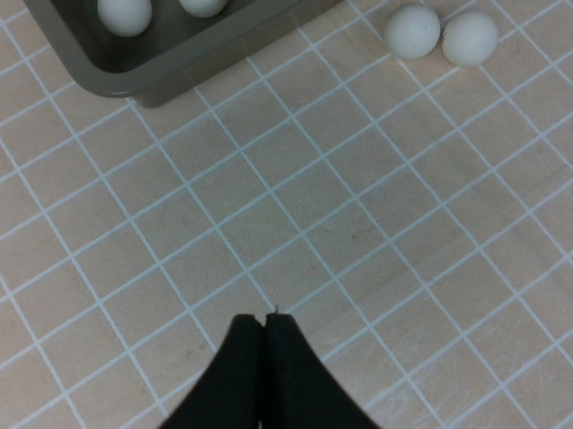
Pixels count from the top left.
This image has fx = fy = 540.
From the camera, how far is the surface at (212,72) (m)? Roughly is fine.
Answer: 0.40 metres, roughly.
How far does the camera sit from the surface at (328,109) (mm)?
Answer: It's 414 millimetres away.
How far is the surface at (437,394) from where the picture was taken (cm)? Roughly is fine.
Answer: 36 centimetres, roughly.
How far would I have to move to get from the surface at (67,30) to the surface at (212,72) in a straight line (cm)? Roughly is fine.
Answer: Around 11 centimetres.
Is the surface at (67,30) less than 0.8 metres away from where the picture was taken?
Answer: yes
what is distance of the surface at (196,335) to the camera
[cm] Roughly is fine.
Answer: Its depth is about 36 centimetres.
